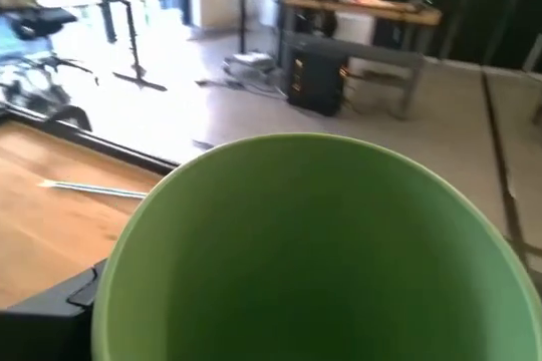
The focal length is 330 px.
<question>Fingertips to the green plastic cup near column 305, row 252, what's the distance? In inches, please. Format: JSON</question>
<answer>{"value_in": 0.3}</answer>
